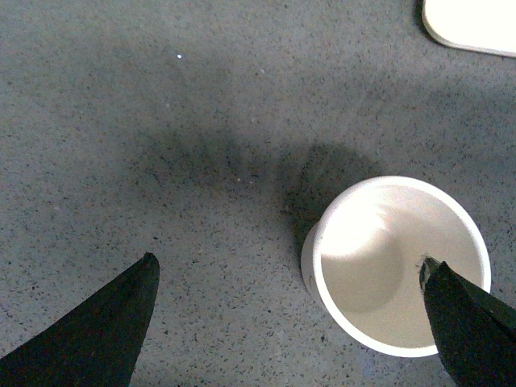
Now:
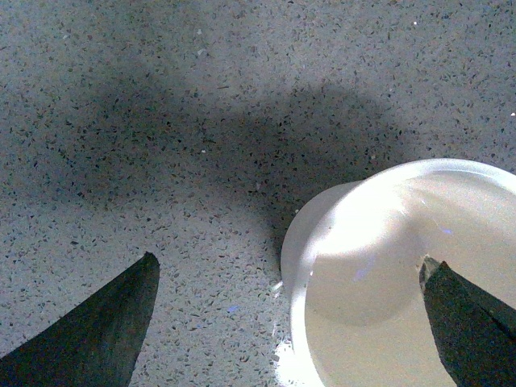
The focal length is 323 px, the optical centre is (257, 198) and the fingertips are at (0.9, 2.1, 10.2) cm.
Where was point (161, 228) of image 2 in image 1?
[218, 232]
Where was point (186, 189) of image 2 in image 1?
[237, 206]
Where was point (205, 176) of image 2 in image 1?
[251, 199]
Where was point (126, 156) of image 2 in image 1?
[198, 182]
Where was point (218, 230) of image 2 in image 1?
[257, 236]
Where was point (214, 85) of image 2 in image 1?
[261, 141]
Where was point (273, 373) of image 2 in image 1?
[291, 347]
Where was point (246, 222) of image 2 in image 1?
[277, 232]
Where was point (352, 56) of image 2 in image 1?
[352, 128]
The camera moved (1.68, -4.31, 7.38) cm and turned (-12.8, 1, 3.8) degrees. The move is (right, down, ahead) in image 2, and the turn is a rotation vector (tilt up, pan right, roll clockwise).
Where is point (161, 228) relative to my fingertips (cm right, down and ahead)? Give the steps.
In image 1: (218, 232)
Lens distortion: small
With the camera's turn undone = (218, 232) rotated by (12.8, -1, -3.8) degrees = (212, 162)
Shift in y = 162 - 228 = -66 px
Pixels from centre = 162 - 198 = -36 px
Depth = (focal length · move down - pixels from centre · move ahead) / shift = (323 · (-4.31) - (-36) · 7.38) / (-66) = (-1392.13 - (-265.68)) / (-66) = -1126.45 / (-66) = 17.1 cm
Right of the camera = (x - centre x) · depth / focal length = (161 - 257) · 17.1 / 323 = -5.1 cm
Down from the camera = (y - centre y) · depth / focal length = (228 - 198) · 17.1 / 323 = 1.6 cm
From the fingertips = (right, down, depth) - fingertips = (-5.1, 1.6, 17.1) - (0.9, 2.1, 10.2) = (-6.0, -0.5, 6.9) cm
Is that point where the fingertips would close? no
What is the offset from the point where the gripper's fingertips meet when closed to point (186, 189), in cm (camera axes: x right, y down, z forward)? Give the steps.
In image 1: (237, 206)
Lens distortion: small
With the camera's turn undone = (237, 206) rotated by (12.8, -1, -3.8) degrees = (229, 135)
Shift in y = 135 - 189 = -54 px
Pixels from centre = 135 - 198 = -63 px
Depth = (focal length · move down - pixels from centre · move ahead) / shift = (323 · (-4.31) - (-63) · 7.38) / (-54) = (-1392.13 - (-464.94)) / (-54) = -927.19 / (-54) = 17.2 cm
Right of the camera = (x - centre x) · depth / focal length = (186 - 257) · 17.2 / 323 = -3.8 cm
Down from the camera = (y - centre y) · depth / focal length = (189 - 198) · 17.2 / 323 = -0.5 cm
From the fingertips = (right, down, depth) - fingertips = (-3.8, -0.5, 17.2) - (0.9, 2.1, 10.2) = (-4.7, -2.6, 7.0) cm
Is that point where the fingertips would close? no
